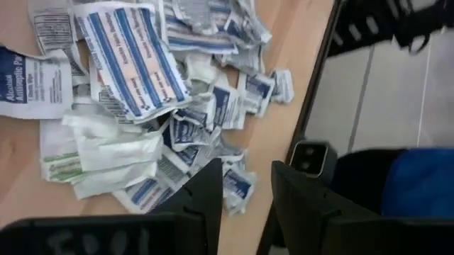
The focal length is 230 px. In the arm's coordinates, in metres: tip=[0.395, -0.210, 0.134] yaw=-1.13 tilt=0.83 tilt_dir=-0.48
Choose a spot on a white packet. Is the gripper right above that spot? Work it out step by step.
White packet: at (35, 76)
Spot straight below the gripper: (159, 163)
Offset right in the picture ≈ -0.081 m
Offset up in the picture ≈ 0.057 m
Picture right, in the arm's axes = (cos(yaw), sin(yaw)) = (cos(-1.13), sin(-1.13)) = (0.427, -0.904)
Picture up, in the arm's axes = (-sin(yaw), cos(yaw)) = (0.904, 0.427)
Move = offset right · picture right + offset up · picture up = -0.081 · (0.427, -0.904) + 0.057 · (0.904, 0.427) = (0.017, 0.098) m
New position = tip + move = (0.395, -0.210) + (0.017, 0.098) = (0.412, -0.112) m
Distance to move = √(0.017² + 0.098²) = 0.099 m
Lined up (within 0.02 m)? 0.099 ≥ 0.02, so no
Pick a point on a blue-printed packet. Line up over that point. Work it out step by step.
Blue-printed packet: at (133, 59)
Spot straight below the gripper: (159, 163)
Offset right in the picture ≈ -0.026 m
Offset up in the picture ≈ 0.079 m
Picture right, in the arm's axes = (cos(yaw), sin(yaw)) = (cos(-1.13), sin(-1.13)) = (0.427, -0.904)
Picture up, in the arm's axes = (-sin(yaw), cos(yaw)) = (0.904, 0.427)
Move = offset right · picture right + offset up · picture up = -0.026 · (0.427, -0.904) + 0.079 · (0.904, 0.427) = (0.060, 0.057) m
New position = tip + move = (0.395, -0.210) + (0.060, 0.057) = (0.455, -0.153) m
Distance to move = √(0.060² + 0.057²) = 0.083 m
Lined up before the move (within 0.02 m)? 0.083 ≥ 0.02, so no
